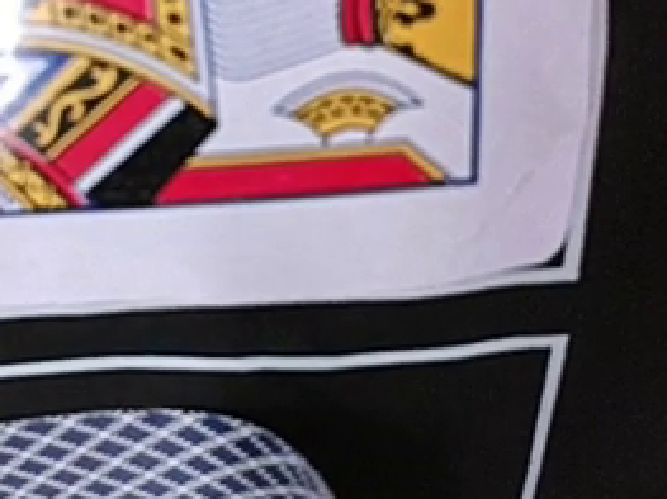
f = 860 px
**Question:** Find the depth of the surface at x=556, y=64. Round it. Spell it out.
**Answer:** six centimetres

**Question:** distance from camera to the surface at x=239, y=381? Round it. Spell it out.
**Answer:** eight centimetres

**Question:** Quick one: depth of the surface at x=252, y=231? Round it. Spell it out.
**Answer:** seven centimetres

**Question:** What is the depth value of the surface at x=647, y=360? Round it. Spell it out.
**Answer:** eight centimetres

